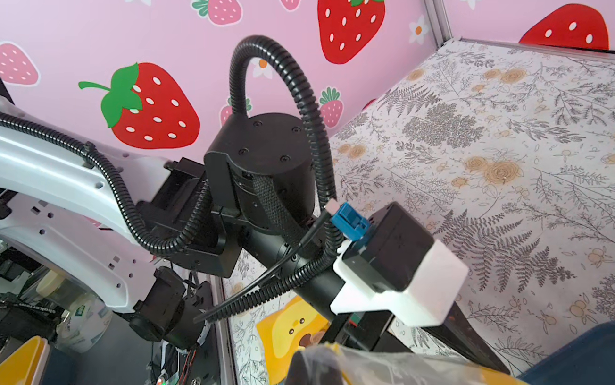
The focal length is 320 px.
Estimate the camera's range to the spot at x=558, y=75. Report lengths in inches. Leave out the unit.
20.0
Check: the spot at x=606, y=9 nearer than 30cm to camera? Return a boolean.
false
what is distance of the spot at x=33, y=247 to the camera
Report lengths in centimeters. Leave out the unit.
34.0
